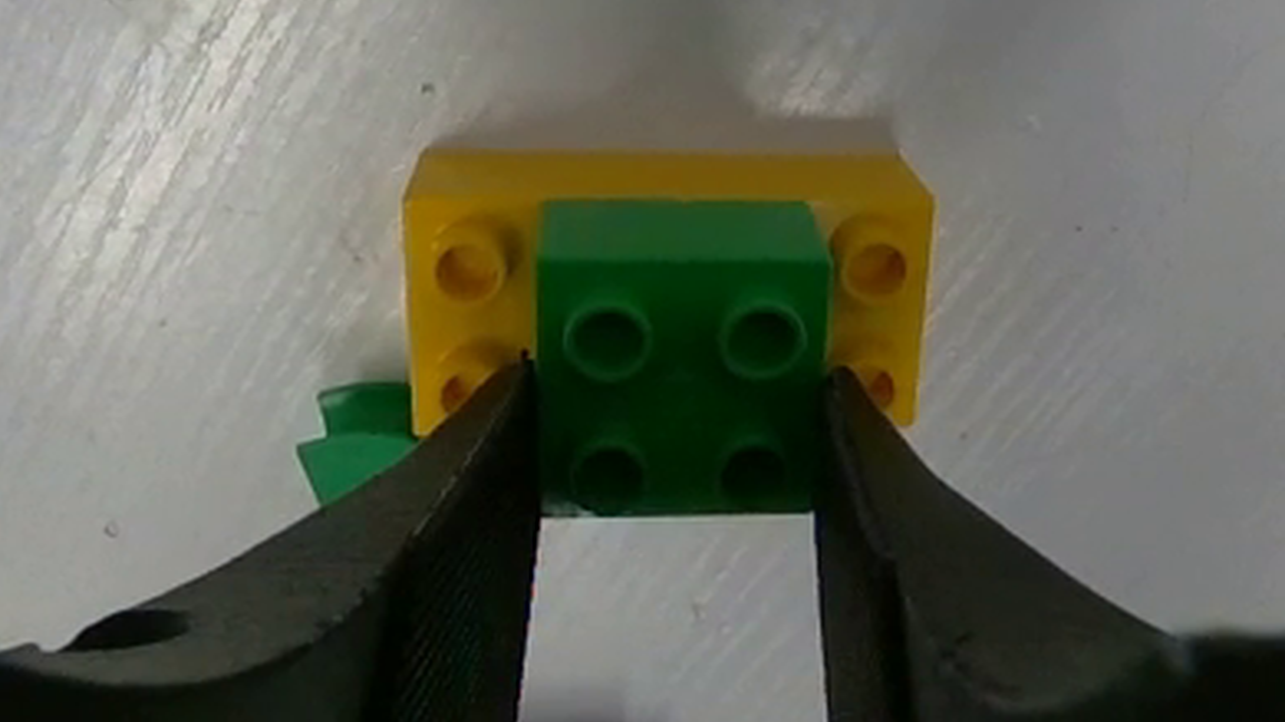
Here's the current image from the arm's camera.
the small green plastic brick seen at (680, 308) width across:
31 mm.
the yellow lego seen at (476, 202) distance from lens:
152 mm.
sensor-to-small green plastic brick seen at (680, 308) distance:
141 mm.
